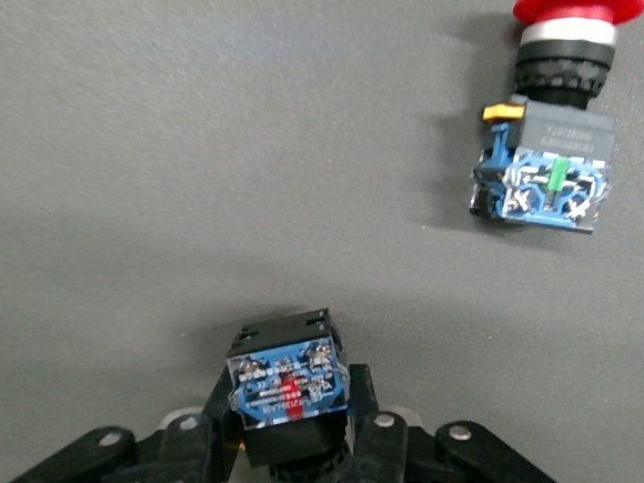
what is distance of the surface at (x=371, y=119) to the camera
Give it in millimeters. 158
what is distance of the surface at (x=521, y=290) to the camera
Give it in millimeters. 172
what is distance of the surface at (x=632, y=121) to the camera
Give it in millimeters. 166
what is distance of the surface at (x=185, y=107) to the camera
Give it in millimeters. 153
